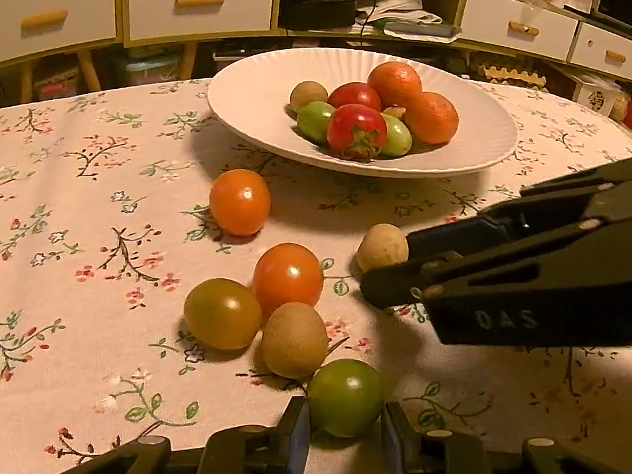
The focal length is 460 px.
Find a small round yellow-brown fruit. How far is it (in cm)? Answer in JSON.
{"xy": [294, 335], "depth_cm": 16.6}
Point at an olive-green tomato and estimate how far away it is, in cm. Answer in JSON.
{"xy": [346, 388], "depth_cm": 14.8}
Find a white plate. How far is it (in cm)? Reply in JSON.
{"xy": [249, 94], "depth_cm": 29.7}
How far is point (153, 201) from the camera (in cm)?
24.1
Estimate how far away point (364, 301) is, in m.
0.213
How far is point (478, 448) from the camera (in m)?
0.092
